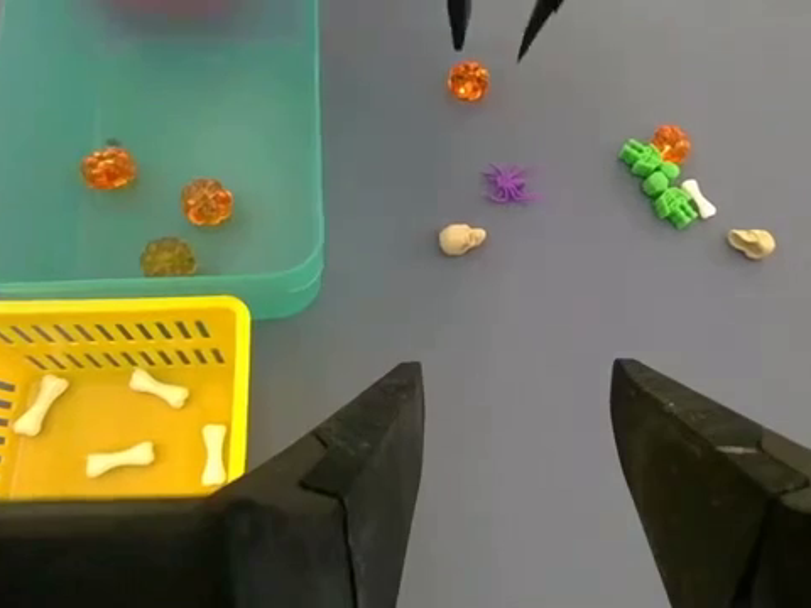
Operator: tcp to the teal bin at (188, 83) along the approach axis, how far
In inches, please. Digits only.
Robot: 9.0
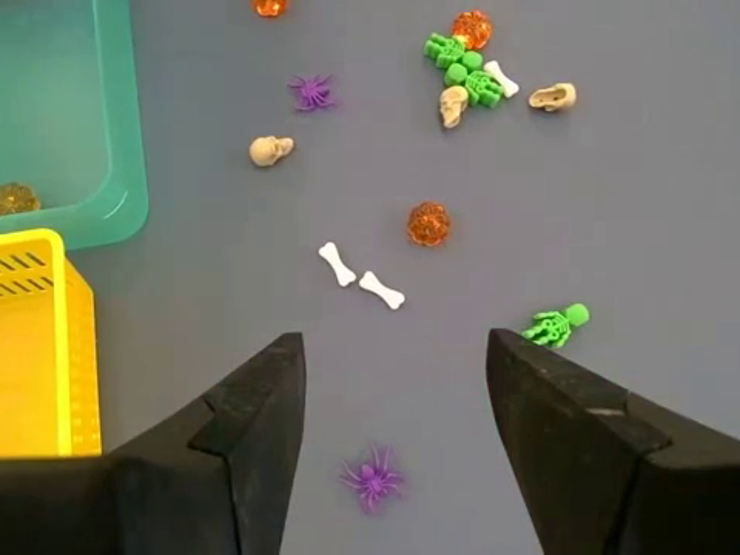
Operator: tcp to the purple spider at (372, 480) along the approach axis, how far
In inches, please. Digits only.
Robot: 3.9
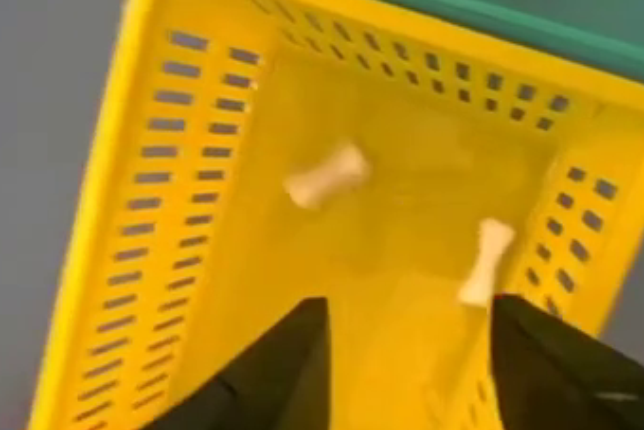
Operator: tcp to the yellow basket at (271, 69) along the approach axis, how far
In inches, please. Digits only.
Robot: 3.6
